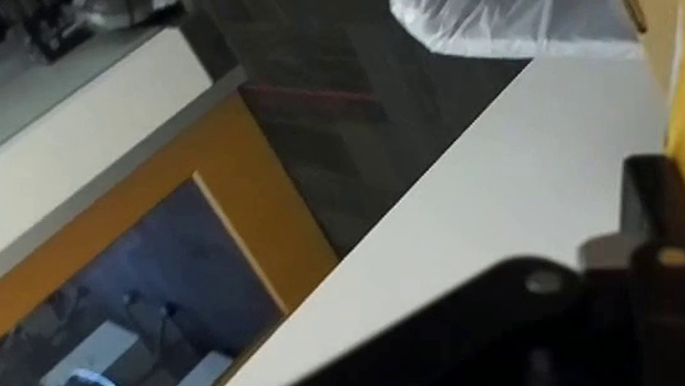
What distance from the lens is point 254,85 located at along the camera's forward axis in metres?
3.097

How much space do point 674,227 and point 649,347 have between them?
0.041 m

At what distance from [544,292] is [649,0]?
32.8 centimetres

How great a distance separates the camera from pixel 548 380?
12.0 cm

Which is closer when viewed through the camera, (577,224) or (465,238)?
(577,224)

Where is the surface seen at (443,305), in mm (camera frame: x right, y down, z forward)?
(13, 14, 116)

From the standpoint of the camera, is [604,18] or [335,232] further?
[335,232]

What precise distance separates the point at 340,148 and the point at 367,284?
1904 mm

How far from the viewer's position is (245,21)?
111.78 inches

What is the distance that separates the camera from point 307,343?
42.52 inches

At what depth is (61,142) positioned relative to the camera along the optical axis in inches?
111.90

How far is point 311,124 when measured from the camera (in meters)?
3.015

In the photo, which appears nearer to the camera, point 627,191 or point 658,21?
point 627,191

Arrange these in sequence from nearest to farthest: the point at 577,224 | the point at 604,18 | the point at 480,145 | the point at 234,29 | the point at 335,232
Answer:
the point at 604,18
the point at 577,224
the point at 480,145
the point at 234,29
the point at 335,232

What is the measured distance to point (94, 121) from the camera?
2.891m

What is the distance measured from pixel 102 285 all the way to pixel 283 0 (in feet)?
7.025

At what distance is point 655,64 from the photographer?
43.0 cm

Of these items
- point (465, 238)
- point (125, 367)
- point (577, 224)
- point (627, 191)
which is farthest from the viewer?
point (125, 367)

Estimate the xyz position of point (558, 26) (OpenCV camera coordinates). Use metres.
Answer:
(0.194, -0.151, 0.820)

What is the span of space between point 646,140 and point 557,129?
5.77 inches

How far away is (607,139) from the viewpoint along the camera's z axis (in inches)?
43.63

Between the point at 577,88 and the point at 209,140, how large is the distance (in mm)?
2084

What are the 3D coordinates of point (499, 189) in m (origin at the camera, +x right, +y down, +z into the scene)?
(0.194, -0.004, 1.140)
